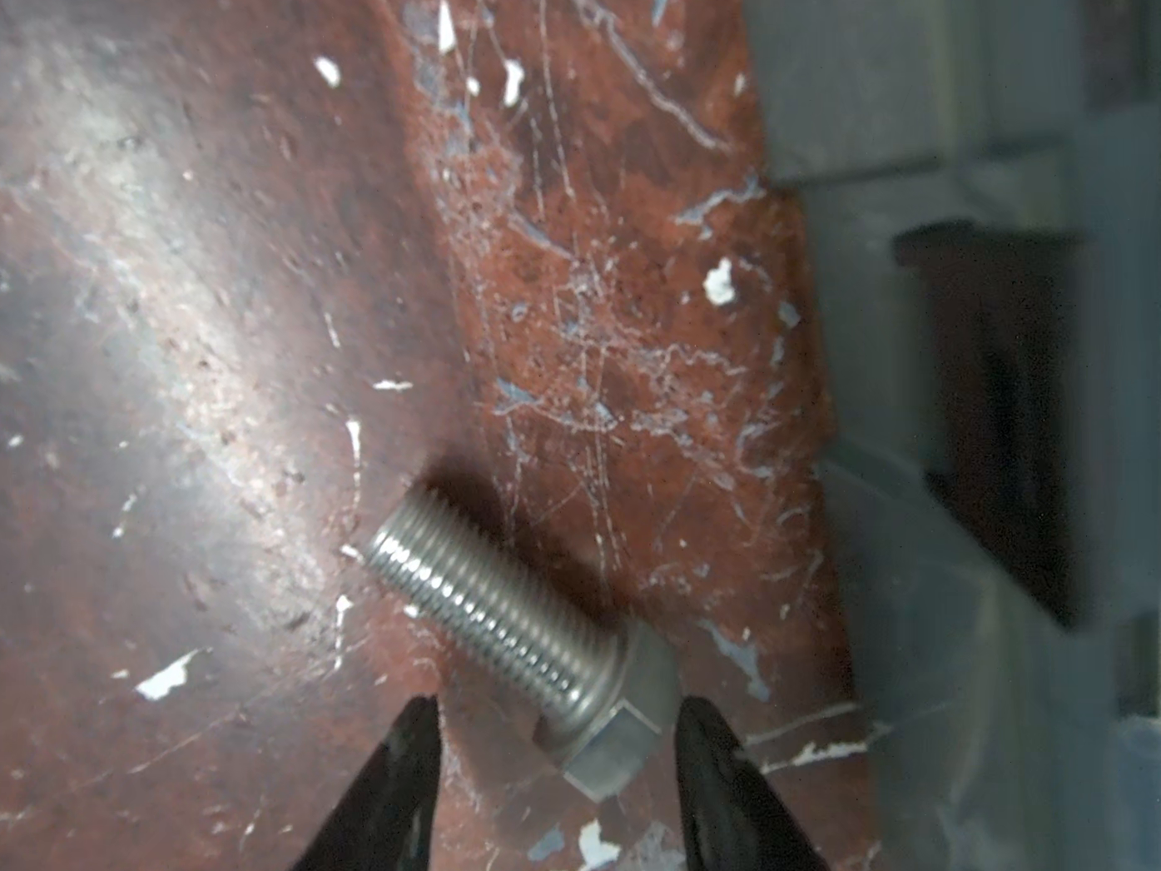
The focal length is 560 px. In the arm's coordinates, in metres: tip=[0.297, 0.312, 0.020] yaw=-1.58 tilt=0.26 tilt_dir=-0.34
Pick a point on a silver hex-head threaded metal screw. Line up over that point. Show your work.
Silver hex-head threaded metal screw: pixel (508, 618)
Where the gripper would land: (545, 725)
Error right in the image ≈ -0.006 m
Error up in the image ≈ 0.022 m
Image right, in the arm's axes = (cos(yaw), sin(yaw)) = (cos(-1.58), sin(-1.58)) = (-0.009, -1.000)
Image up, in the arm's axes = (-sin(yaw), cos(yaw)) = (1.000, -0.009)
Move = error right · image right + error up · image up = -0.006 · (-0.009, -1.000) + 0.022 · (1.000, -0.009) = (0.022, 0.006) m
New position = tip + move = (0.297, 0.312) + (0.022, 0.006) = (0.319, 0.318) m
Length of the move = √(0.022² + 0.006²) = 0.023 m
Lined up before moving (within 0.02 m)? 0.023 ≥ 0.02, so no
